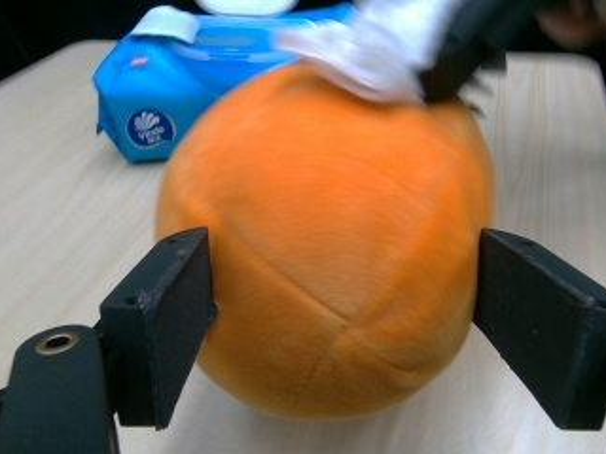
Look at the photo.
<question>Does the spot at pixel 428,203 appear deeper in the image than the spot at pixel 582,17?</question>
<answer>Nope.</answer>
<question>How far does the camera sit from the spot at pixel 514,214?</question>
<answer>Seen from the camera, the spot at pixel 514,214 lies at a depth of 23.6 centimeters.</answer>
<question>The spot at pixel 491,55 is how far from the spot at pixel 514,214?</question>
<answer>Taking depth into account, the spot at pixel 514,214 and the spot at pixel 491,55 are 15.0 centimeters apart.</answer>
<question>Tell me if the spot at pixel 516,428 is nearer to the camera than 10 centimeters.</question>
<answer>Nope.</answer>
<question>Tell me the distance from the viewpoint to the spot at pixel 57,33.</question>
<answer>The camera sees the spot at pixel 57,33 at a depth of 120.5 centimeters.</answer>
<question>Less than 7 centimeters between the lens and the spot at pixel 398,154?</question>
<answer>Nope.</answer>
<question>How far is the spot at pixel 491,55 from where the picture was taken?</question>
<answer>The range from the camera to the spot at pixel 491,55 is 11.1 centimeters.</answer>
<question>How far apart, point to point, are the spot at pixel 516,428 and the spot at pixel 398,154?</question>
<answer>A string stretched from the spot at pixel 516,428 to the spot at pixel 398,154 would measure 12.4 centimeters.</answer>
